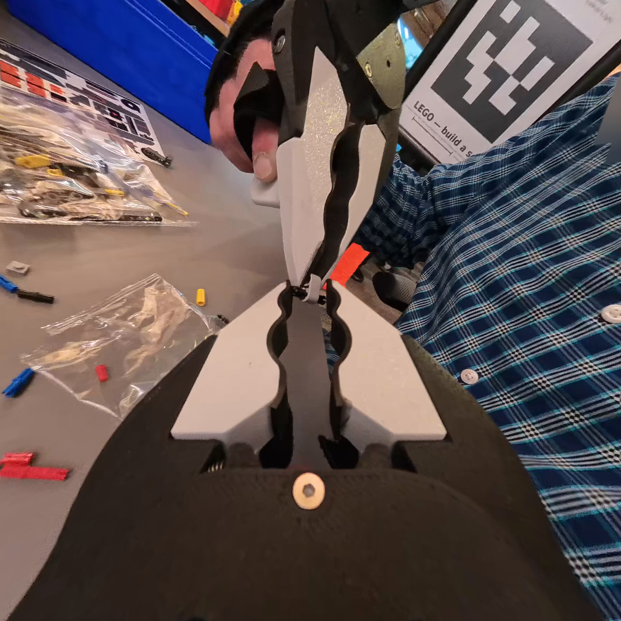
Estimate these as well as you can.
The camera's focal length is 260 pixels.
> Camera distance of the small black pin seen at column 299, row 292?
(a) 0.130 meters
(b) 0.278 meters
(a) 0.130 meters
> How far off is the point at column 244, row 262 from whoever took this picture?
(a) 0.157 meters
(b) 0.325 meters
(b) 0.325 meters
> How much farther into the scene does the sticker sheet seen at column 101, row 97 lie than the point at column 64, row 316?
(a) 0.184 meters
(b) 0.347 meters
(a) 0.184 meters
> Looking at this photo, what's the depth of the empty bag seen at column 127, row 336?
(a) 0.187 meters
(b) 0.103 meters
(a) 0.187 meters
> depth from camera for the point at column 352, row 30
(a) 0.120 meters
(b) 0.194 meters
(a) 0.120 meters
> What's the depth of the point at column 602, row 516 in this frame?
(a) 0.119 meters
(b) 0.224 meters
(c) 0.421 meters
(a) 0.119 meters
